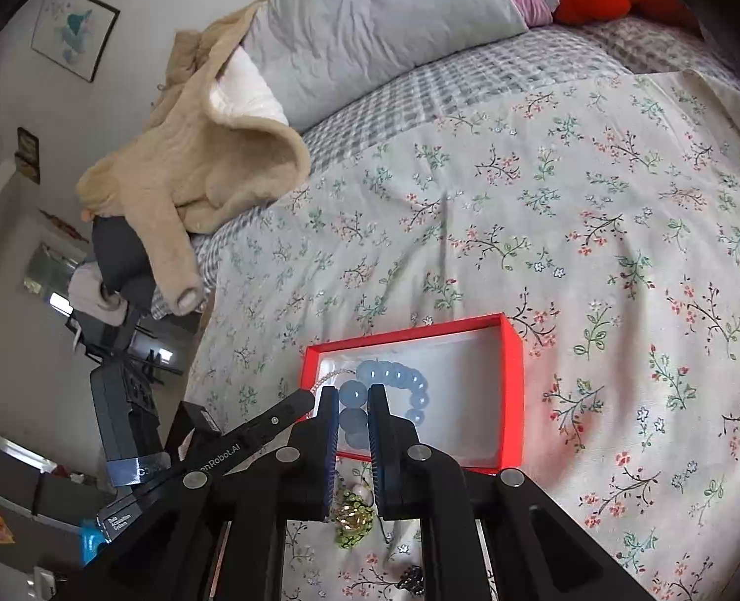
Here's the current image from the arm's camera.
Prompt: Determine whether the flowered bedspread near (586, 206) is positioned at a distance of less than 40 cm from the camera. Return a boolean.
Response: true

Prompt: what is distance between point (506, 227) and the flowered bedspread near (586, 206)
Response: I'd say 0.084 m.

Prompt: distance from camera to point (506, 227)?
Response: Around 0.262 m.

